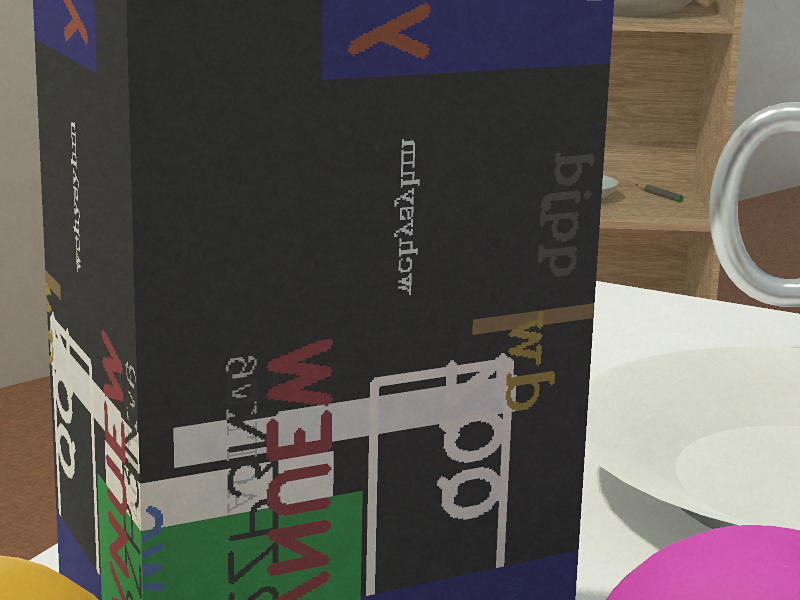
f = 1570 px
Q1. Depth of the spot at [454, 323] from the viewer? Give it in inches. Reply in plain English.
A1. Estimated at 11.8 inches.

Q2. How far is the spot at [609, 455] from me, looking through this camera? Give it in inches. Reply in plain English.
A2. Close to 17.0 inches.

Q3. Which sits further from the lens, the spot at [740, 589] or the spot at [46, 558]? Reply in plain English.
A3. The spot at [46, 558], I'd say.

